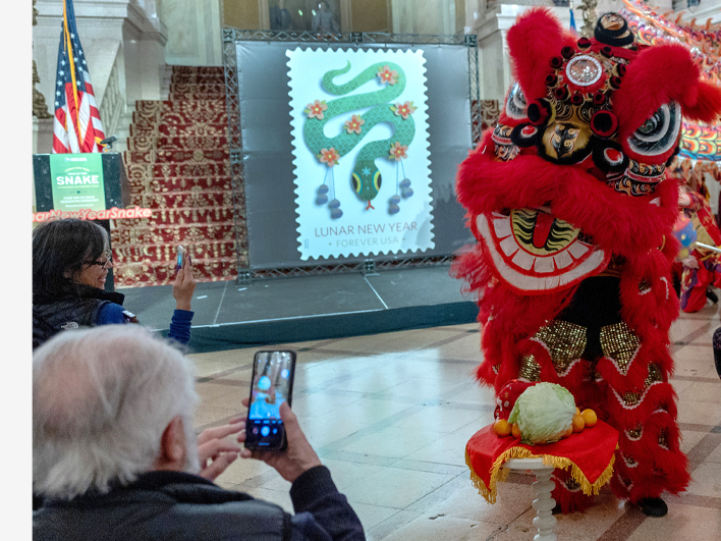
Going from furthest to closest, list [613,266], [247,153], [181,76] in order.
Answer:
[181,76], [247,153], [613,266]

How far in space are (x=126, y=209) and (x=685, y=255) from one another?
278 centimetres

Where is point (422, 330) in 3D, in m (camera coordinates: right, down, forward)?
(0.51, 0.50, 5.96)

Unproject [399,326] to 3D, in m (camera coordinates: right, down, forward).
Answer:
(0.33, 0.47, 5.97)

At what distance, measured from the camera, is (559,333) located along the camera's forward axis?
7.88 ft

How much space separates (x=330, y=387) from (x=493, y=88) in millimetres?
6858

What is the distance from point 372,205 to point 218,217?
6.00 ft

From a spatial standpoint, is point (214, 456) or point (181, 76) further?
point (181, 76)

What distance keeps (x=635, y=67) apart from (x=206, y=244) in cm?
652

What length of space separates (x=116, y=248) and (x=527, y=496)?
552 cm

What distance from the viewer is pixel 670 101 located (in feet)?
7.22

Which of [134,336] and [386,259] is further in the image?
[386,259]

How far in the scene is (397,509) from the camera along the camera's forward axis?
8.69ft

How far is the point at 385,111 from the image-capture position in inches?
317

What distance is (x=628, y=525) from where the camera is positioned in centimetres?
242

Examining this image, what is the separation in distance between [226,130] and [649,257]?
8059 millimetres

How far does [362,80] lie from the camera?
795 centimetres

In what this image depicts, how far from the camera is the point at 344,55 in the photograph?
789 centimetres

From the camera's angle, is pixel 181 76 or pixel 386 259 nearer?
pixel 386 259

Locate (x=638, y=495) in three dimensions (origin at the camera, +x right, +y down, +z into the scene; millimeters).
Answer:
(961, 780, 2456)

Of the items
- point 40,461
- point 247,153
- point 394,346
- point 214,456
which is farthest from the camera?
point 247,153

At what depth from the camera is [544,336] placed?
2.41 metres

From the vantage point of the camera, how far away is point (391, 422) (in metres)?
3.63
